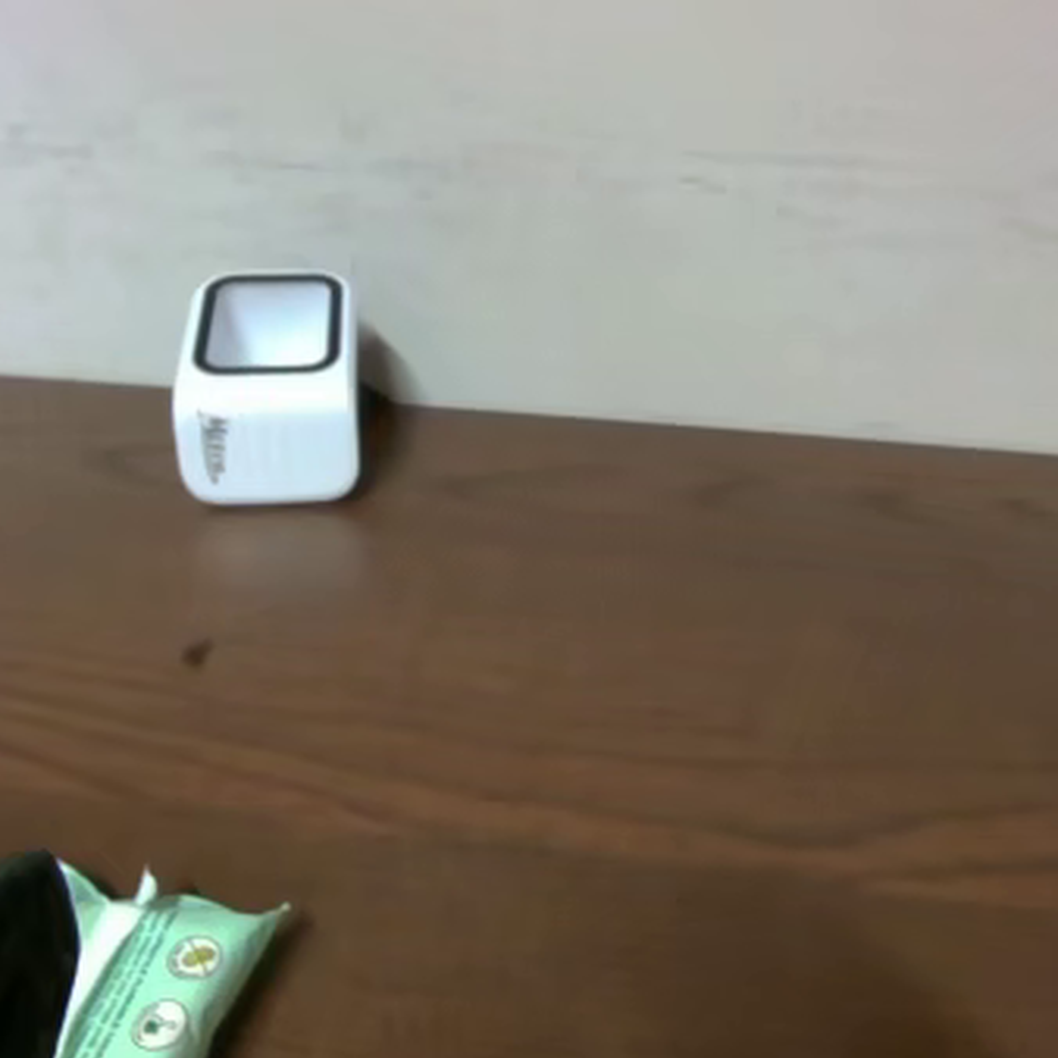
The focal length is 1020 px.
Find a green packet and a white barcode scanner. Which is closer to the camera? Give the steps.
Green packet: at (170, 956), depth ≈ 25.4 cm
White barcode scanner: at (267, 386), depth ≈ 48.7 cm
Compare the depths: 25.4 < 48.7
Answer: green packet
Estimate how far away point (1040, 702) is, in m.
0.394
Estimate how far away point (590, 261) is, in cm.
57.7
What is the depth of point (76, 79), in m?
0.565
